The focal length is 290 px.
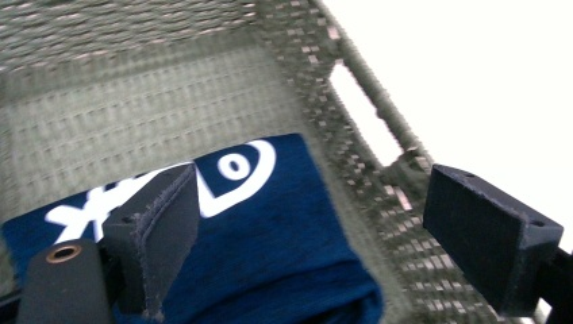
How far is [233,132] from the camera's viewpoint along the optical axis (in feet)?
0.902

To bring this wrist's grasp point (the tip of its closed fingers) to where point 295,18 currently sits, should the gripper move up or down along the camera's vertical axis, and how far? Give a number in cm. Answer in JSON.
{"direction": "up", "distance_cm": 12.5}

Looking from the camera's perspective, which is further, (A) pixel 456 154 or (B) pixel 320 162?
(A) pixel 456 154

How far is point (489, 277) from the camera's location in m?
0.072

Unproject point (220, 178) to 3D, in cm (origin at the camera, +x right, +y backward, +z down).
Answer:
(-4.3, -19.4, 1.1)

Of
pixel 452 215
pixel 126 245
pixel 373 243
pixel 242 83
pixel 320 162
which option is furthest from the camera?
pixel 242 83

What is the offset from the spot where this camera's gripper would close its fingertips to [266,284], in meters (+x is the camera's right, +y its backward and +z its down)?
(-0.022, -0.066, 0.068)

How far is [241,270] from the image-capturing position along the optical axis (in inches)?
7.03

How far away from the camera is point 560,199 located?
0.982ft

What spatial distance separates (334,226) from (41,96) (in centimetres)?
28.5

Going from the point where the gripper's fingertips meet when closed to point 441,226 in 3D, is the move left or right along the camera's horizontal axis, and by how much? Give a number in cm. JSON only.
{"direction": "right", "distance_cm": 3.7}

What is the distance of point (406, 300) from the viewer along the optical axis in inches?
9.10

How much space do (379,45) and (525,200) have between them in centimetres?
23.1

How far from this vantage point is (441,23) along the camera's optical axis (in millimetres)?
390

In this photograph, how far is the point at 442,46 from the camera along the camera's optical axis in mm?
371

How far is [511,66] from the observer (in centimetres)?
37.2

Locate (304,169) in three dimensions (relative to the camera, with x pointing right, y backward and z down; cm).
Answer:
(1.4, -22.4, 0.5)

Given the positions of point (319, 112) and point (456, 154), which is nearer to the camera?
point (319, 112)

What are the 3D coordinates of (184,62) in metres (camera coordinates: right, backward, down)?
(-0.105, -0.302, -0.103)

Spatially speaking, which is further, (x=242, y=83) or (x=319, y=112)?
(x=242, y=83)

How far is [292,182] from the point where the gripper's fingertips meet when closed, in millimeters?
100

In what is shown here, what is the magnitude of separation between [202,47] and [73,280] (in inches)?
11.81

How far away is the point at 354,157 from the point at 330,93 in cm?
5.4

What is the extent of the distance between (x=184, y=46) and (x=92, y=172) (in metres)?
0.156

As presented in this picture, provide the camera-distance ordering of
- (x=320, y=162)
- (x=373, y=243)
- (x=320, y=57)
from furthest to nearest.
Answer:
(x=320, y=162), (x=373, y=243), (x=320, y=57)

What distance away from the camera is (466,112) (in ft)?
1.082

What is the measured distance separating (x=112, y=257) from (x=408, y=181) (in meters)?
0.158
